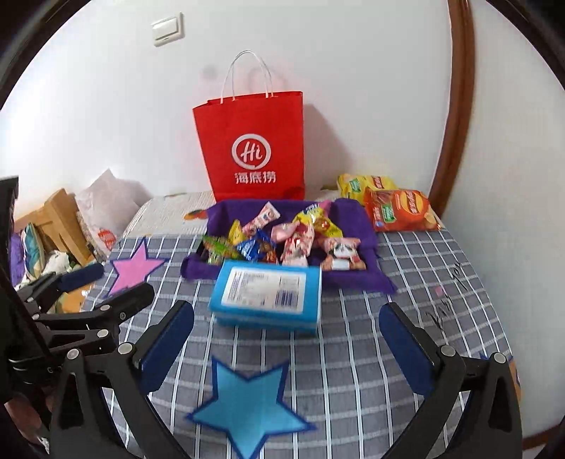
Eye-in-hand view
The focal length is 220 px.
Operator: How far should the jaws open to grab the blue box?
Robot: 9.6 cm.
Operator: Checking: how far is the orange chip bag near (395, 209) from my camera right now?
Robot: 44.6 cm.
Operator: Which one is closer up, the red paper bag near (251, 139) or the blue box?
Robot: The blue box.
Operator: What is the true 3D distance from the red paper bag near (251, 139) to the purple cloth near (348, 214)?
Robot: 26.3 cm.
